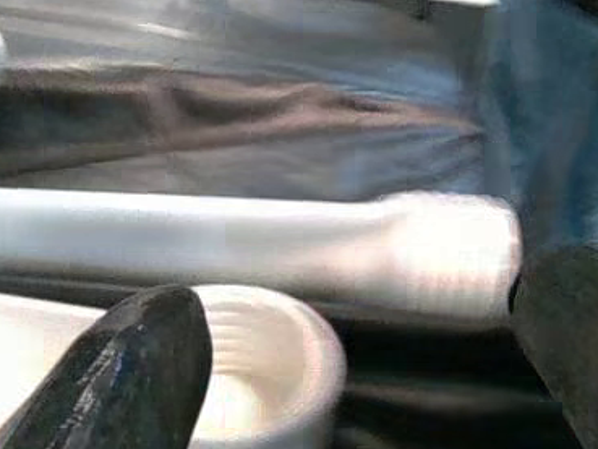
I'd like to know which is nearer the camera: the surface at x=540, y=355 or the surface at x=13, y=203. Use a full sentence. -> In this photo, of the surface at x=540, y=355 and the surface at x=13, y=203, the one closer to the camera is the surface at x=540, y=355.
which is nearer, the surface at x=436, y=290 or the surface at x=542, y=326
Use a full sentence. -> The nearer to the camera, of the surface at x=436, y=290 and the surface at x=542, y=326, is the surface at x=542, y=326.
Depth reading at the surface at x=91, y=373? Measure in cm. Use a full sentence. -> The surface at x=91, y=373 has a depth from the camera of 7.1cm.
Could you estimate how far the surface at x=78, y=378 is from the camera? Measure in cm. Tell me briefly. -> The surface at x=78, y=378 lies at roughly 7.1cm from the camera.
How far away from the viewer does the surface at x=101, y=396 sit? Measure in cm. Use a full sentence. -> Along the camera's viewing axis, the surface at x=101, y=396 is 6.9cm out.
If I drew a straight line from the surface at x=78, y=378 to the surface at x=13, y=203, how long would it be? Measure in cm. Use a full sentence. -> The 3D distance between the surface at x=78, y=378 and the surface at x=13, y=203 comes to 16.5cm.
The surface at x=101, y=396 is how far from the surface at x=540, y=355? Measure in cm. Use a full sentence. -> A string stretched from the surface at x=540, y=355 to the surface at x=101, y=396 would measure 6.3cm.
